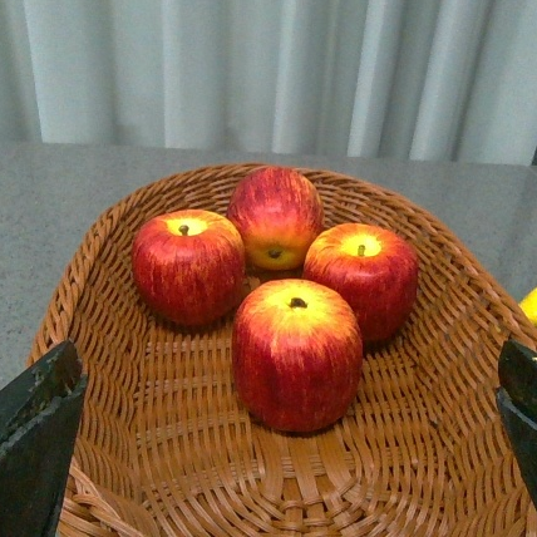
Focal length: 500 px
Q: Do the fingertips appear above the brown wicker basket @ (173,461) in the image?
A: Yes.
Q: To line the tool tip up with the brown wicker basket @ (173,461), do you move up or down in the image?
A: Down.
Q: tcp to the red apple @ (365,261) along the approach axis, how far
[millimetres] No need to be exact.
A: Around 161 mm.
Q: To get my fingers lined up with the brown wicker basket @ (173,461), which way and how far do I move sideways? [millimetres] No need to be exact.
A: Left by 38 mm.
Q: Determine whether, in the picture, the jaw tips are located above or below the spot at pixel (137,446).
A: Above.
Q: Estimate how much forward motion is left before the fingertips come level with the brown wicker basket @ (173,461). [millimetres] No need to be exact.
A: Around 78 mm.
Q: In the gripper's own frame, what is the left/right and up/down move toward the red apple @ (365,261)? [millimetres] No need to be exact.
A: Right by 64 mm, down by 80 mm.
